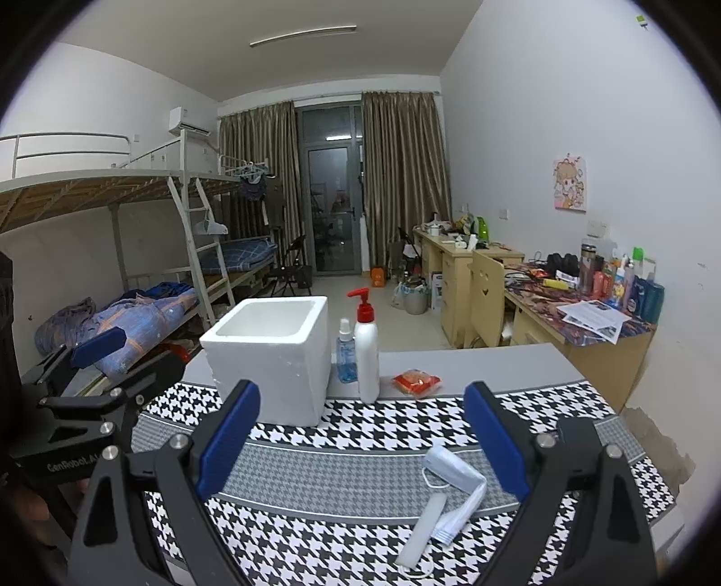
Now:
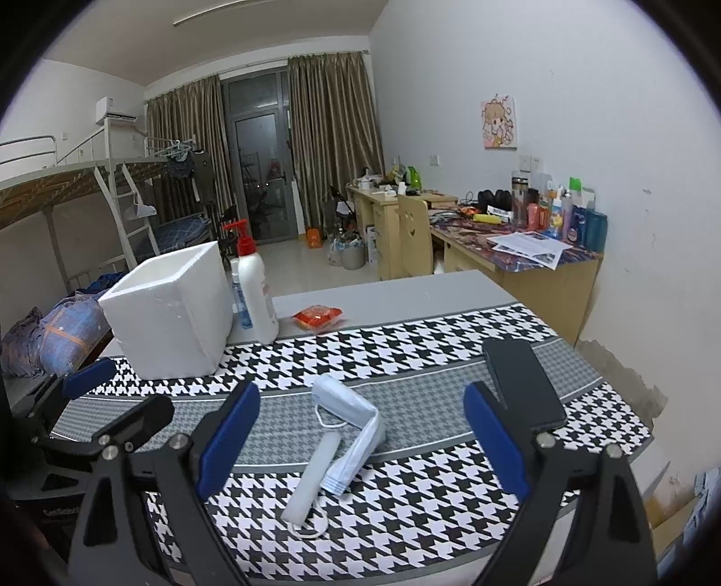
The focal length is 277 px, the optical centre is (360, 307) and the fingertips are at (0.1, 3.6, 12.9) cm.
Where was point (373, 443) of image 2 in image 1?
[477, 505]
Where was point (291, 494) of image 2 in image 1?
[402, 543]
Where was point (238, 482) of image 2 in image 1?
[351, 532]
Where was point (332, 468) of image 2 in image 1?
[442, 522]
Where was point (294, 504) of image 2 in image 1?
[408, 551]
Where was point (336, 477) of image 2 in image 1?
[448, 530]
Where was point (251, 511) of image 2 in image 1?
[364, 557]
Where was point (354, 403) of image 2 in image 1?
[465, 471]
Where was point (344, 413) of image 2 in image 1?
[452, 478]
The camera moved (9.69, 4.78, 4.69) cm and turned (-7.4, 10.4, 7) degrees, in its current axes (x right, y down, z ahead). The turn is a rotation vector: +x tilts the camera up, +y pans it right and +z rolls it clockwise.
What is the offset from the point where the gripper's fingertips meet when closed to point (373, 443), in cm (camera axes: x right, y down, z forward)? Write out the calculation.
In image 1: (477, 505)
Lens distortion: too large to triangulate
Estimated depth ≈ 23.1 cm
Right of the camera ≈ 1.2 cm
Down from the camera ≈ 12.5 cm
From the fingertips = (right, down, depth) - fingertips = (1.2, 12.5, 23.1) - (0.1, 3.6, 12.9) = (1.1, 8.9, 10.2) cm
Is that point where the fingertips would close? no
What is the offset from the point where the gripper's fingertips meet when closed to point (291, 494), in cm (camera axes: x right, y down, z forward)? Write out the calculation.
In image 1: (402, 543)
Lens distortion: too large to triangulate
Estimated depth ≈ 21.1 cm
Right of the camera ≈ -6.5 cm
Down from the camera ≈ 17.6 cm
From the fingertips = (right, down, depth) - fingertips = (-6.5, 17.6, 21.1) - (0.1, 3.6, 12.9) = (-6.6, 14.0, 8.2) cm
Is that point where the fingertips would close? no
